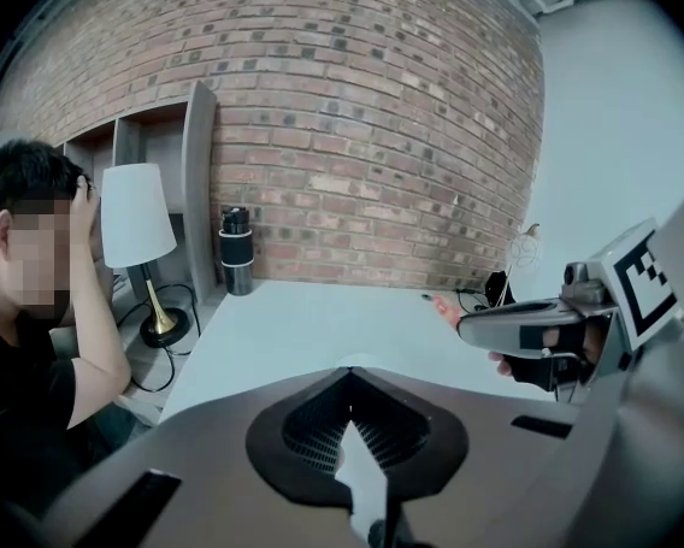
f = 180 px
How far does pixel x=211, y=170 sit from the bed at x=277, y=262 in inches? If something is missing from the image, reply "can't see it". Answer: can't see it
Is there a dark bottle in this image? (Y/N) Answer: Y.
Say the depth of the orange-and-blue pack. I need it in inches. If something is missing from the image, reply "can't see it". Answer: can't see it
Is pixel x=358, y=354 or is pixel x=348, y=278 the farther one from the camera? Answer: Pixel x=348, y=278.
